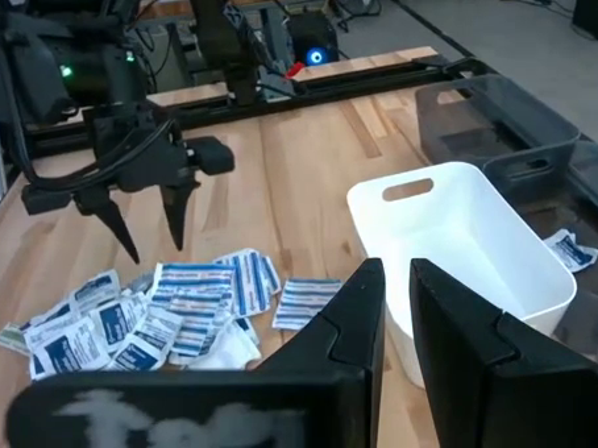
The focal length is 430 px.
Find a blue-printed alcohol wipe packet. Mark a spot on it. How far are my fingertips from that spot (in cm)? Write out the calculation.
Where the fingertips would meet: pixel (405, 282), depth ≈ 10.9 cm
Blue-printed alcohol wipe packet: pixel (576, 256), depth ≈ 44.8 cm
Forward = object depth − fingertip depth = 44.8 − 10.9 = 33.9 cm
Right of the fingertips ≈ 21.3 cm
Down from the fingertips ≈ 3.1 cm
Total distance = √(forward² + right² + down²) = √(33.9² + 21.3² + 3.1²) = 40.2 cm
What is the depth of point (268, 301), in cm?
42.5
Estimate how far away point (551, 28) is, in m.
3.39
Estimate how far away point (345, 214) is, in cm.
52.9
